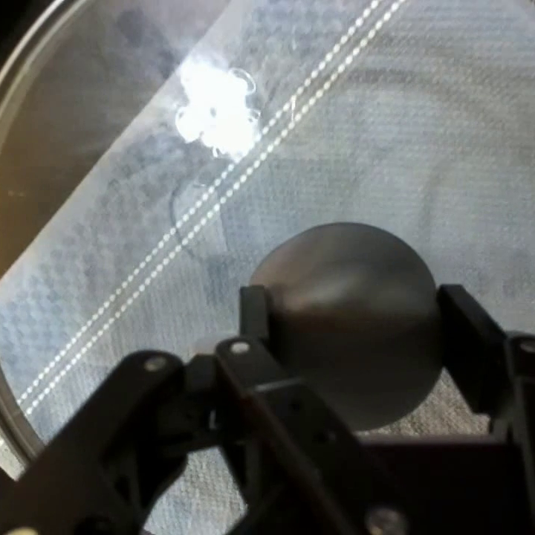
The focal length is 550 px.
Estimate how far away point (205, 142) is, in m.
0.30
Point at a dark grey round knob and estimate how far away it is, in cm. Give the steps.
Location: (345, 277)
Edges: (283, 243), (430, 389)
Apparent size = √((430 - 283)² + (389 - 243)²) = 207 px
True size ≈ 6.0 cm
Depth = focal length × true size / apparent size = 550 × 6.0 / 207 = 15.9 cm
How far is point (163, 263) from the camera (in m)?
0.32
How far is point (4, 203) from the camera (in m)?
0.32
